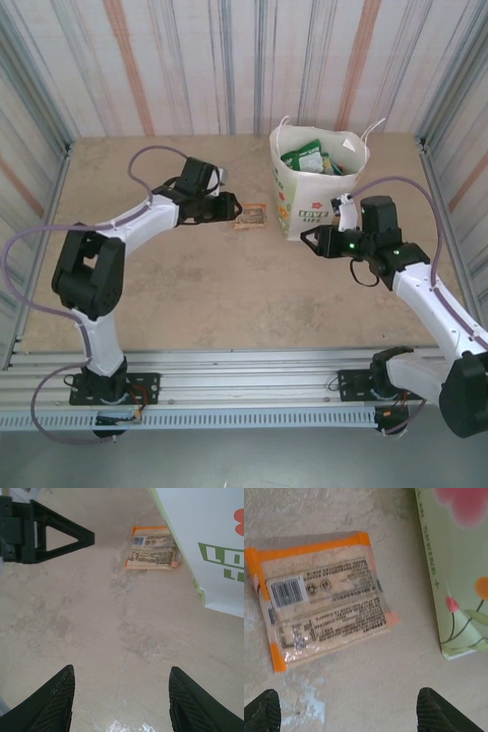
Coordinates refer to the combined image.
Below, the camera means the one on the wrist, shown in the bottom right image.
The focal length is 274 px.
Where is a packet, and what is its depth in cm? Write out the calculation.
Pixel: (323, 606)
Edge pixels: (309, 544), (337, 649)
Apparent size = sqrt((337 - 309)^2 + (649 - 544)^2) = 109 px
True size: about 7.2 cm
Distance = focal length * true size / apparent size = 274 * 7.2 / 109 = 18.1 cm
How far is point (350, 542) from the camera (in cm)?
19.8
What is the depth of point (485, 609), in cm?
17.5
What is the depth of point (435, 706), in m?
0.080
